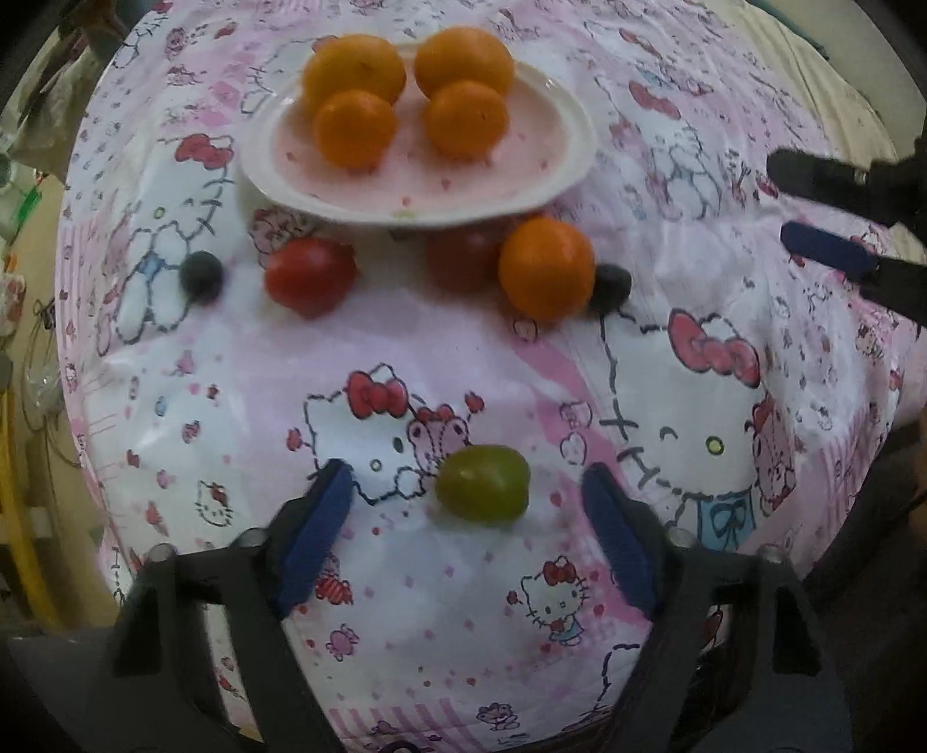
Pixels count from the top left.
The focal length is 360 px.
Toward the green grape, does the plate at [557, 180] need to move up or down in the image?
Answer:
Down.
Can you confirm whether the green grape is wider than 20 mm? (Y/N)
Answer:
Y.
